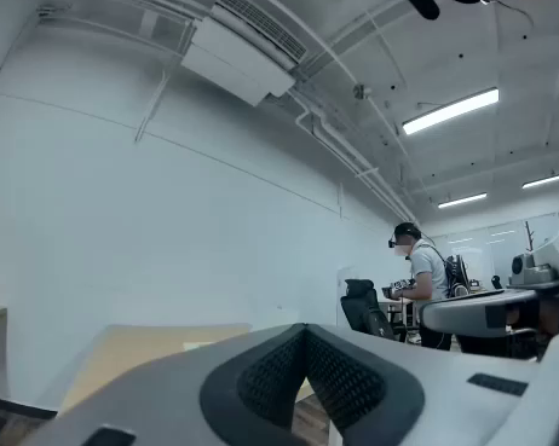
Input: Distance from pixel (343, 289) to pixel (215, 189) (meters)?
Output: 1.971
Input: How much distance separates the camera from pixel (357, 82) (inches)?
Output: 58.5
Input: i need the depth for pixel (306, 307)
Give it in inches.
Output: 75.5
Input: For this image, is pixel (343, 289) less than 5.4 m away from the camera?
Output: yes
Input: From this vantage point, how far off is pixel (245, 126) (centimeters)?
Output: 195.4
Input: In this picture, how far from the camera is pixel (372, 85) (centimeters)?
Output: 209.4
